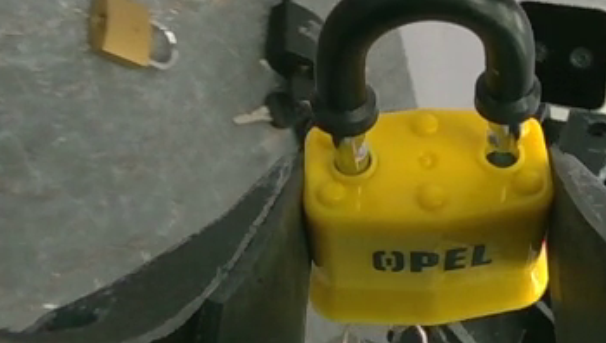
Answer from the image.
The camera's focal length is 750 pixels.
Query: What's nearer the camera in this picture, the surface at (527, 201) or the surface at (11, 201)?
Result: the surface at (527, 201)
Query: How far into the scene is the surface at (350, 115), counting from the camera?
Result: ~118 millimeters
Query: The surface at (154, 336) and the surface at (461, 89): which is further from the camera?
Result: the surface at (461, 89)
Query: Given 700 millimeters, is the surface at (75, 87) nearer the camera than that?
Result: yes
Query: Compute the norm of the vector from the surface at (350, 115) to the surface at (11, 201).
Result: ~279 millimeters
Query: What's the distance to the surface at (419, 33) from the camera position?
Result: ~750 millimeters
